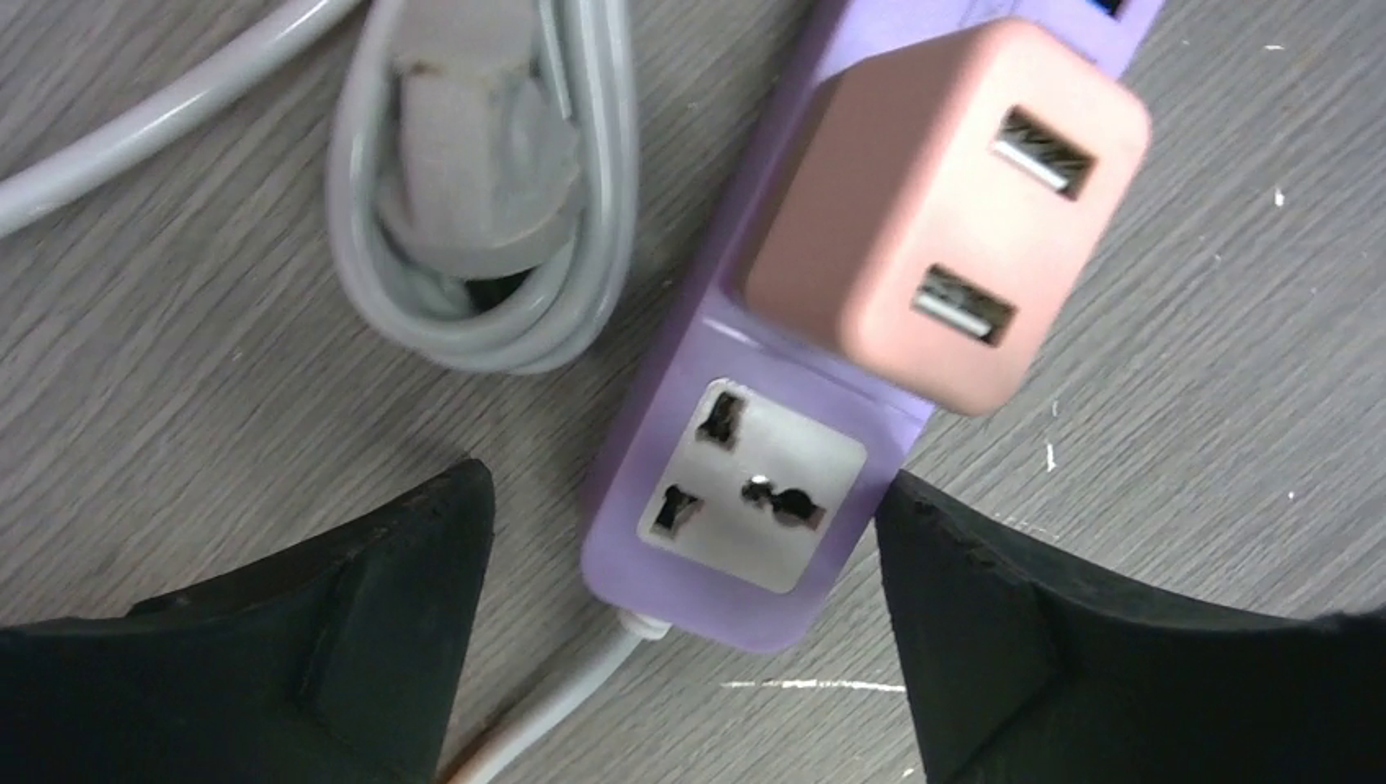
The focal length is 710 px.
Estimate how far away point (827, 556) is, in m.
0.135
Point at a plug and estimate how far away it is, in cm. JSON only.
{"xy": [979, 139], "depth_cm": 7.2}
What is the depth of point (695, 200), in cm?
14.5
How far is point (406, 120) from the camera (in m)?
0.099
